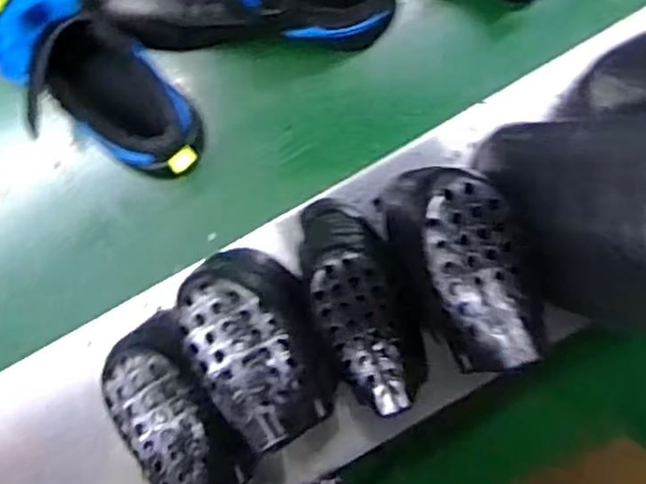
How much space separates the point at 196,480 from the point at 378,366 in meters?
0.158

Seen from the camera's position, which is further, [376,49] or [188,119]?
[376,49]

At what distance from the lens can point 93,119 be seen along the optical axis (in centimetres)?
58.5

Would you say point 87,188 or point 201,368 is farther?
point 87,188

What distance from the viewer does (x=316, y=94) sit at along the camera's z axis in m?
0.704

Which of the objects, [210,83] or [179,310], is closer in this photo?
[179,310]

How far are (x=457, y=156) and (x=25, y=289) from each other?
44.2 cm

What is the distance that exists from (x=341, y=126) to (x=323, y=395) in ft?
0.952

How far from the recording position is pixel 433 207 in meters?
0.524

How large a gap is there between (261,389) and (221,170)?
27.0cm

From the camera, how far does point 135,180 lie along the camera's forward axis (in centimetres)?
67.4

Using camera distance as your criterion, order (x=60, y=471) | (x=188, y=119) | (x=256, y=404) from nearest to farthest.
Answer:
(x=256, y=404), (x=188, y=119), (x=60, y=471)

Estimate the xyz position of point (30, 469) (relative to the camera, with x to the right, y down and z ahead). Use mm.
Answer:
(-316, 246, 735)

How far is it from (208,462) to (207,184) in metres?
0.285

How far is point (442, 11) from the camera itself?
2.320 feet

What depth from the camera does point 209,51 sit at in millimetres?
656

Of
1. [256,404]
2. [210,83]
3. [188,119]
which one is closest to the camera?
[256,404]

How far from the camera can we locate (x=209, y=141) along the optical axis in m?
0.688

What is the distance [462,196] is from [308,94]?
0.244 m

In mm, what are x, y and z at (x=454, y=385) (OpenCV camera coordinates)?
(133, 149, 777)

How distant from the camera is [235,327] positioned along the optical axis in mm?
516

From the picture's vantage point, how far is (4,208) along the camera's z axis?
65.0 centimetres

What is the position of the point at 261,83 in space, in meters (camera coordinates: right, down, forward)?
(-0.063, -0.160, 0.688)
